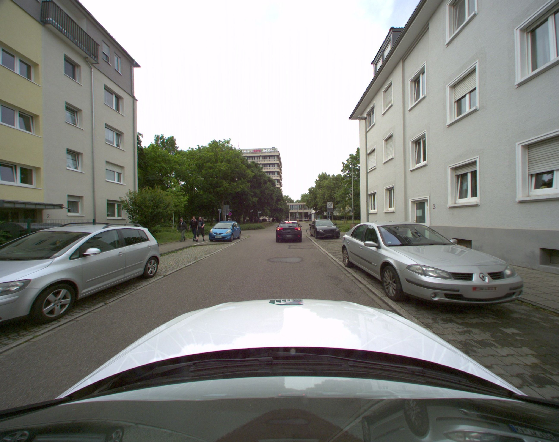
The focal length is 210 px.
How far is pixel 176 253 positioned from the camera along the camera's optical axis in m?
10.4

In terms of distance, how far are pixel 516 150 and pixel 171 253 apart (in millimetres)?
13429

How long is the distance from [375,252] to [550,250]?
15.3 feet

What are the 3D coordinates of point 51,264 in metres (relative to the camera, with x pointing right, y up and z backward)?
(-3.99, -0.76, -3.59)

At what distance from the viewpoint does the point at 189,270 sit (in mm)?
6773

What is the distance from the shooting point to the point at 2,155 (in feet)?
31.6

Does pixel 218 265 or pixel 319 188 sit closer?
pixel 218 265

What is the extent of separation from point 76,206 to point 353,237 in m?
17.2

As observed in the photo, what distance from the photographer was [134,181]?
1795 cm

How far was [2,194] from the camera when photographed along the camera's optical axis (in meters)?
9.61

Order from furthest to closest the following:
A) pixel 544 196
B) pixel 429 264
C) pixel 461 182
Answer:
pixel 461 182, pixel 544 196, pixel 429 264

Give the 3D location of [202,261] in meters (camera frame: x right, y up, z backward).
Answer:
(-3.28, -1.66, -8.47)

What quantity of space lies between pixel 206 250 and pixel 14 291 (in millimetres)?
8233

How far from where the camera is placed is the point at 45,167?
447 inches

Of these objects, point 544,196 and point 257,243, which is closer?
point 544,196

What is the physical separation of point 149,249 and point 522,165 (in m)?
10.7

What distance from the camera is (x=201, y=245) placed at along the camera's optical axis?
13487mm

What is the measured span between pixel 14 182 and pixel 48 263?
43.6 feet

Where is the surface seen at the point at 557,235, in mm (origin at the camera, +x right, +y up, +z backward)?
(6307, -365, -4812)

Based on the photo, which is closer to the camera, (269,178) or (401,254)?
(401,254)

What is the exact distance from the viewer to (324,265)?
6.98 m

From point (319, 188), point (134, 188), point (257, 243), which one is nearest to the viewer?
point (257, 243)

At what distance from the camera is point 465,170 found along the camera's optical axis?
296 inches
